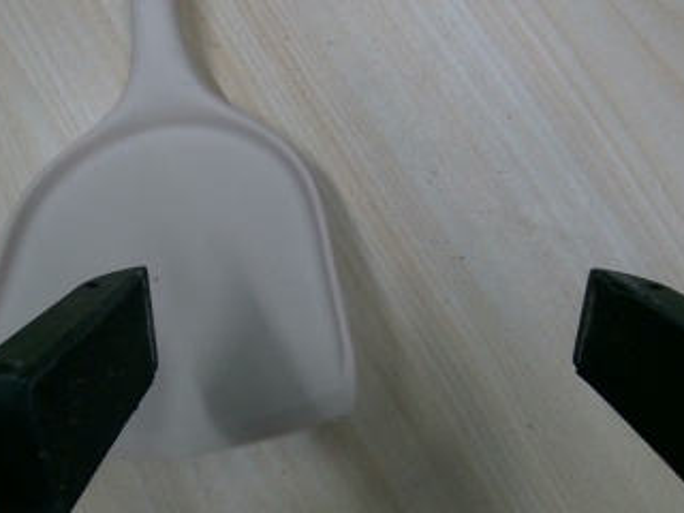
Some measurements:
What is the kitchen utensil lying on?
A light wooden surface

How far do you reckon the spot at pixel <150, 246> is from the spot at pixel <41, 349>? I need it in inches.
3.4 inches

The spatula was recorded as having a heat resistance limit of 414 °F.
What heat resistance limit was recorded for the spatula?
414 °F

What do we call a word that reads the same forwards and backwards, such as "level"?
A word that reads the same in both directions is called a palindrome.

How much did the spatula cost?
I can't tell the spatula's price from the photo.

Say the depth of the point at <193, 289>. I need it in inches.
5.7 inches

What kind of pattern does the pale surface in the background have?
Streaky wood grain

